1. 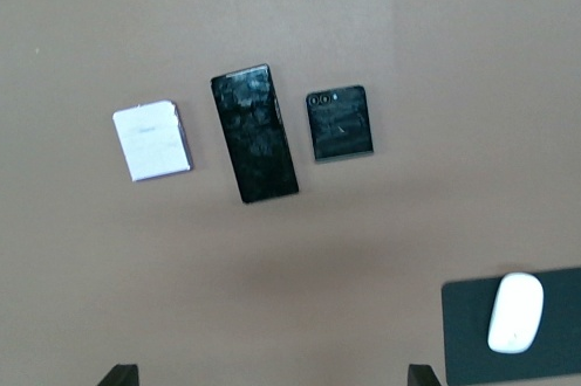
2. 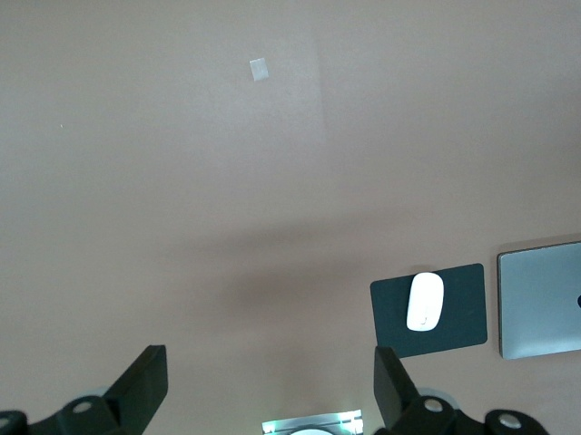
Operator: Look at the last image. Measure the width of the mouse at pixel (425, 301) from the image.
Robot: ~0.061 metres.
